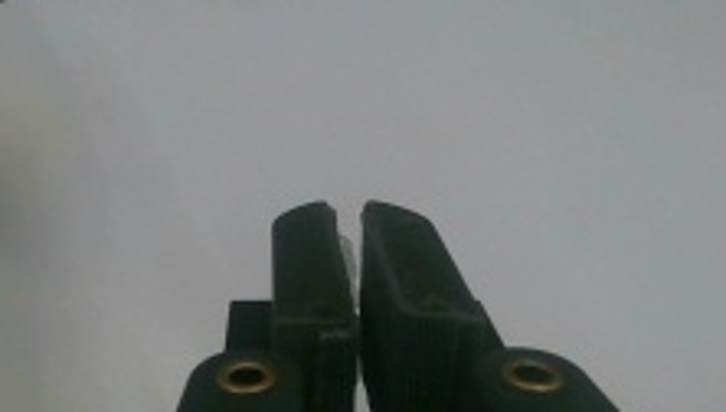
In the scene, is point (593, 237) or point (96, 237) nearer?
point (96, 237)

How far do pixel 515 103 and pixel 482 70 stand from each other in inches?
1.08

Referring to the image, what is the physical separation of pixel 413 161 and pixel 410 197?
0.022 meters

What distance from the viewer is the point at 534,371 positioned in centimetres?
7.2

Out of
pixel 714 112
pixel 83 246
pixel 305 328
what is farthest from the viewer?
pixel 714 112

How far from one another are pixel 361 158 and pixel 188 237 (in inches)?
3.37

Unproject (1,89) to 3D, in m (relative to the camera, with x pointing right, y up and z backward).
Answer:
(-0.173, 0.056, -0.323)

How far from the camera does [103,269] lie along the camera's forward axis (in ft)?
0.858

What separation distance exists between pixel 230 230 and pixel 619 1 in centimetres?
27.2

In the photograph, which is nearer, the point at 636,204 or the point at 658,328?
the point at 658,328

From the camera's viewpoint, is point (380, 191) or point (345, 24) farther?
point (345, 24)

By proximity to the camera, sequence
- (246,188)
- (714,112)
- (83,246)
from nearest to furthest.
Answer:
(83,246) → (246,188) → (714,112)

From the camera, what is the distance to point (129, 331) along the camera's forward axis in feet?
0.803

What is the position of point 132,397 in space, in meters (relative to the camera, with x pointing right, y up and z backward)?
(-0.077, -0.064, -0.228)

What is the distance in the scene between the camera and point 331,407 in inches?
3.02

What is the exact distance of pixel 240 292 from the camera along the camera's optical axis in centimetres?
26.1

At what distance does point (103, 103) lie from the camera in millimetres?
325

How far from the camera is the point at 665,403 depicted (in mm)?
251

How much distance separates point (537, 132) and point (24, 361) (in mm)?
240

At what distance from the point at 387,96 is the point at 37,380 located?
0.203 metres

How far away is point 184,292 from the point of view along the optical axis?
10.17 inches

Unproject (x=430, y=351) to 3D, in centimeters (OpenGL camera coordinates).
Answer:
(0.7, -1.5, -7.6)

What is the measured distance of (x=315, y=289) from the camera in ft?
0.270
